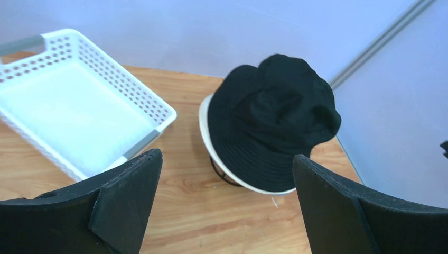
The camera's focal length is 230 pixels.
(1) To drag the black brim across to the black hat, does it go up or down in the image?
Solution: up
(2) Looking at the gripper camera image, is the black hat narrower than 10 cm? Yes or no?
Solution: no
